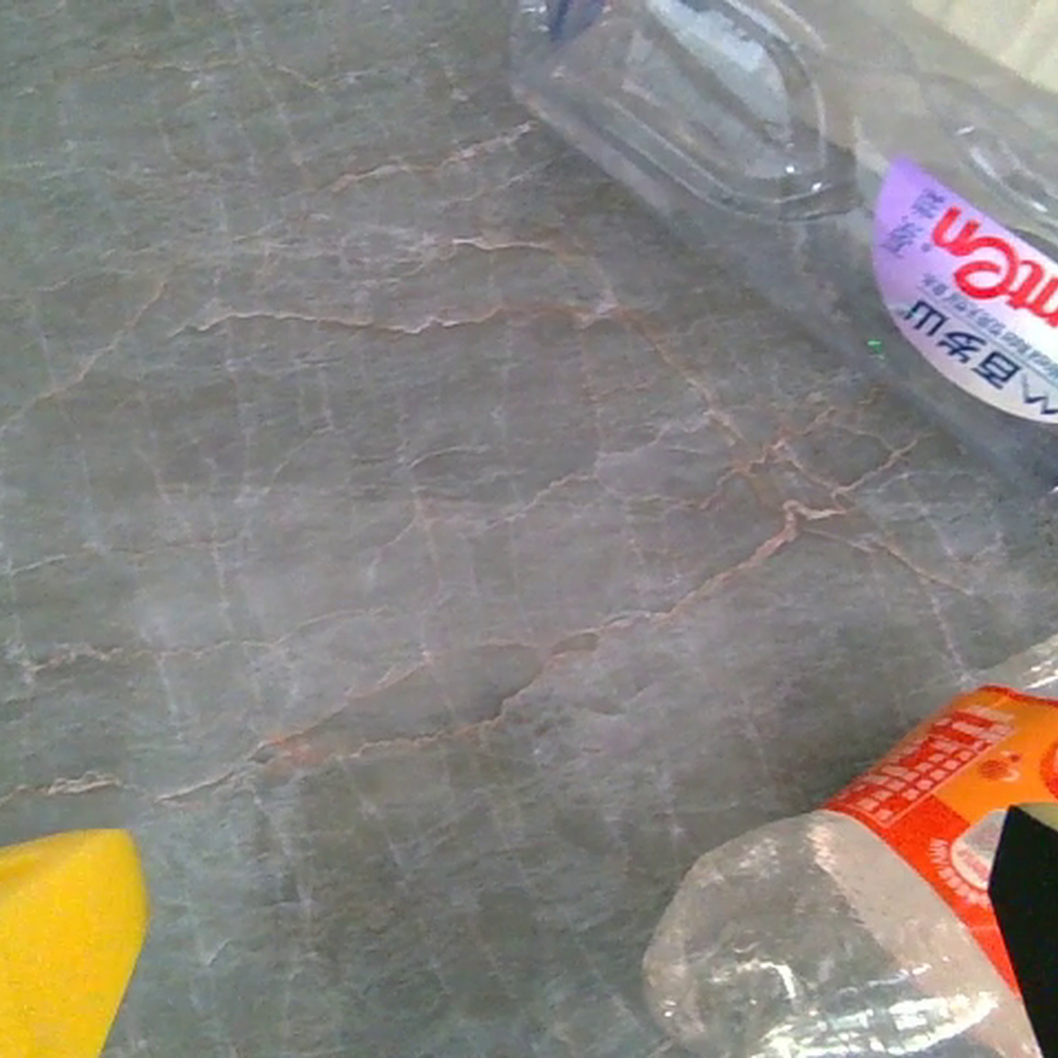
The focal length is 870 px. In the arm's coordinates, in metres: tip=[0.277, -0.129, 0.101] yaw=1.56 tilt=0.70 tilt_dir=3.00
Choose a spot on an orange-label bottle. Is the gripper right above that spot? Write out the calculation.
Orange-label bottle: pixel (1001, 748)
Where the gripper would land: (525, 801)
Gap right in the image ≈ 0.078 m
Gap up in the image ≈ 0.010 m
Image right, in the arm's axes = (cos(yaw), sin(yaw)) = (cos(1.56), sin(1.56)) = (0.011, 1.000)
Image up, in the arm's axes = (-sin(yaw), cos(yaw)) = (-1.000, 0.011)
Move = gap right * image right + gap up * image up = 0.078 * (0.011, 1.000) + 0.010 * (-1.000, 0.011) = (-0.009, 0.078) m
Target = tip + move = (0.277, -0.129) + (-0.009, 0.078) = (0.268, -0.051) m
Distance to move = sqrt((-0.009)^2 + 0.078^2) = 0.079 m
Lined up (within 0.02 m)? 0.079 >= 0.02, so no
